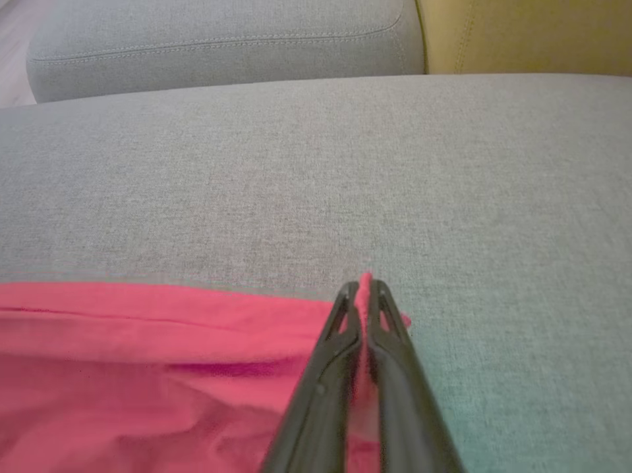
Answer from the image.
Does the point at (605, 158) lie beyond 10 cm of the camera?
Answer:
yep
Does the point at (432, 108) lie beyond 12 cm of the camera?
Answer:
yep
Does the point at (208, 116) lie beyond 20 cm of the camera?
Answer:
yep
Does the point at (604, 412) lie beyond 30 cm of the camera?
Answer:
nope
